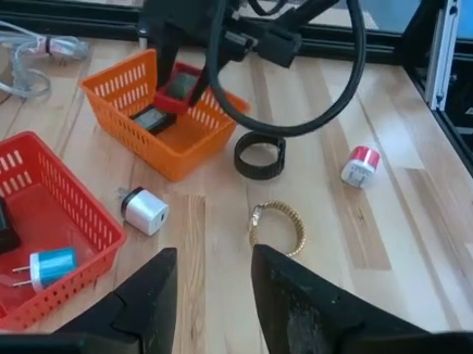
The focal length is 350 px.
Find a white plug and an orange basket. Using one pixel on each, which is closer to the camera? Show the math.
White plug: pixel (144, 207), depth ≈ 31.4 cm
Orange basket: pixel (120, 88), depth ≈ 41.3 cm
Compare the depths: 31.4 < 41.3
Closer to the camera: white plug
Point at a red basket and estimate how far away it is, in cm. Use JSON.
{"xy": [15, 169], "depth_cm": 33.1}
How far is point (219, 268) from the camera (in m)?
0.316
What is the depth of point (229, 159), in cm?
40.0
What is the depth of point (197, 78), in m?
0.372
